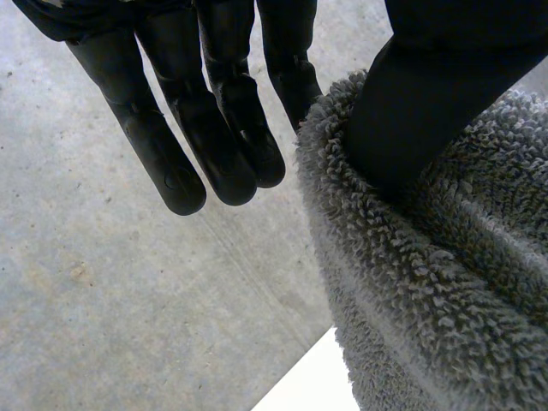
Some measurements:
Point (131, 265) has a depth from the camera of 63 cm.
The distance from the camera to point (347, 58) comes out to 86 cm.
The Euclidean distance from point (131, 265) to point (328, 329) measures 43 cm.
From where the picture was taken, point (245, 212) is about 71 cm away.
